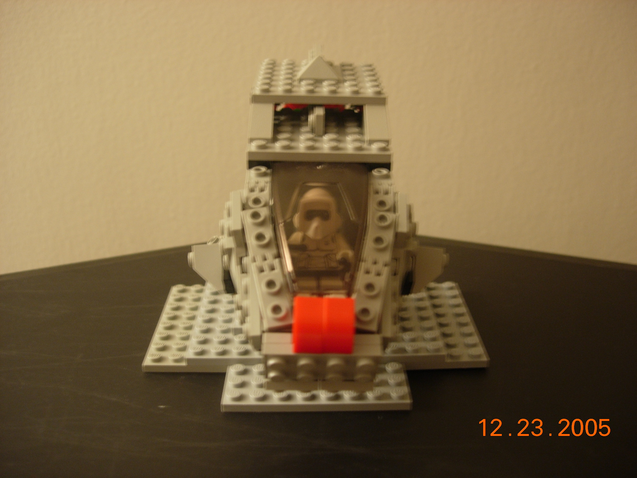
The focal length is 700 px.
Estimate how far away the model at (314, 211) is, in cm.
26.5
